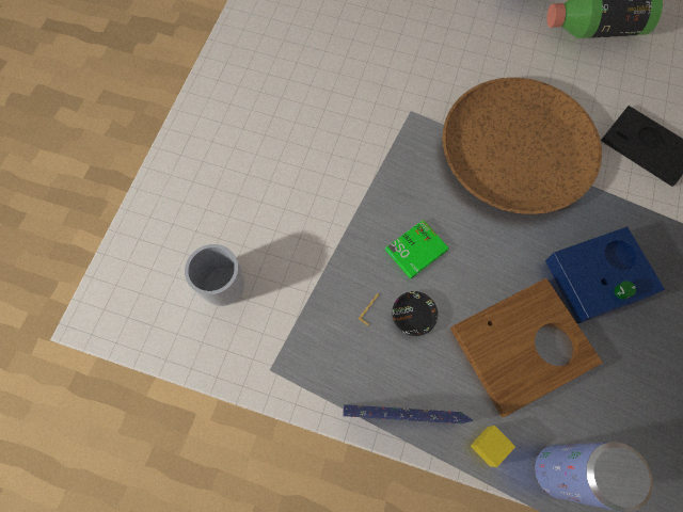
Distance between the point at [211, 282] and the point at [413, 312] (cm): 24 cm
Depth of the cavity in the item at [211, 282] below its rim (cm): 6 cm
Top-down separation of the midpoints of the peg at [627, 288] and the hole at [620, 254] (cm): 4 cm
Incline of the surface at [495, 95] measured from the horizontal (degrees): 21 degrees
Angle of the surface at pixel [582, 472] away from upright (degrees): 1 degree
